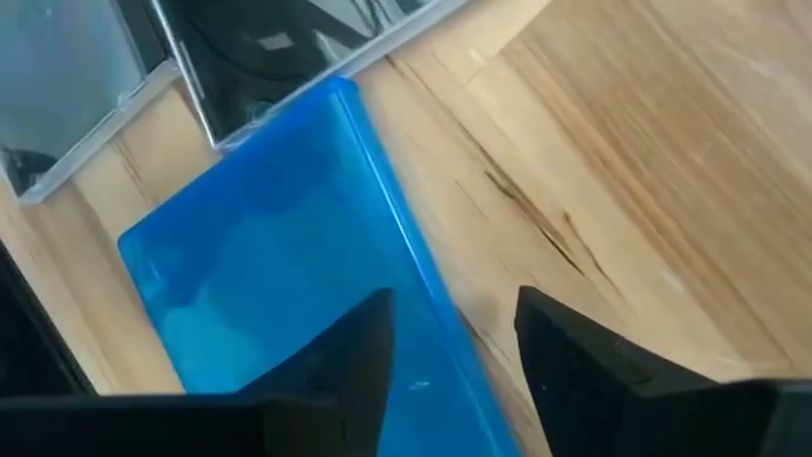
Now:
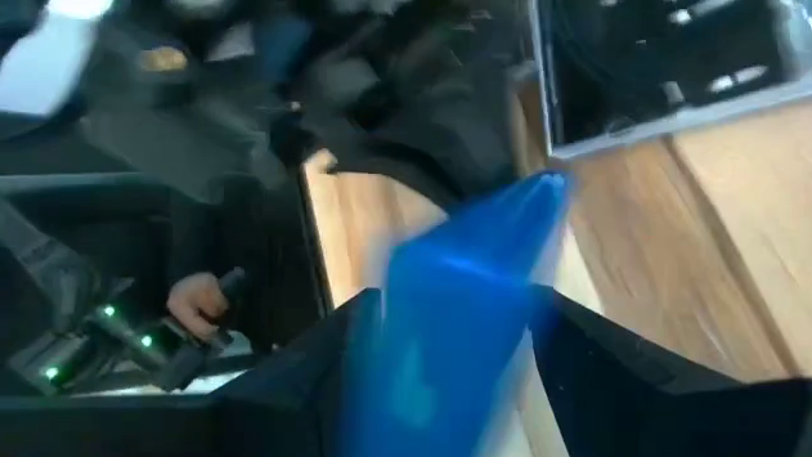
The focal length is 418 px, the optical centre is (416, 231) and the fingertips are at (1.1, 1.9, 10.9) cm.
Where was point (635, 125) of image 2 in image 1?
[272, 106]
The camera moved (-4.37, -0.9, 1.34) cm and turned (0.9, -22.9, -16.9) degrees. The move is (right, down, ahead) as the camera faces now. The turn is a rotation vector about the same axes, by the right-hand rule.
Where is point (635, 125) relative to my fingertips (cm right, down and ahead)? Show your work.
Same point in image 1: (272, 106)
Lens distortion: small
Corrected for the turn = (272, 106) rotated by (-0.9, 22.9, 16.9) degrees = (482, 107)
Shift in x = 482 - 635 = -153 px
Pixels from centre = 482 - 416 = 66 px
Depth = (focal length * move right - pixels from centre * move ahead) / shift = (418 * (-4.37) - 66 * 1.34) / (-153) = (-1826.66 - 88.44) / (-153) = -1915.1 / (-153) = 12.5 cm
Right of the camera = (x - centre x) * depth / focal length = (635 - 416) * 12.5 / 418 = 6.5 cm
Down from the camera = (y - centre y) * depth / focal length = (125 - 231) * 12.5 / 418 = -3.2 cm
From the fingertips = (right, down, depth) - fingertips = (6.5, -3.2, 12.5) - (1.1, 1.9, 10.9) = (5.4, -5.1, 1.6) cm
Is that point where the fingertips would close? no
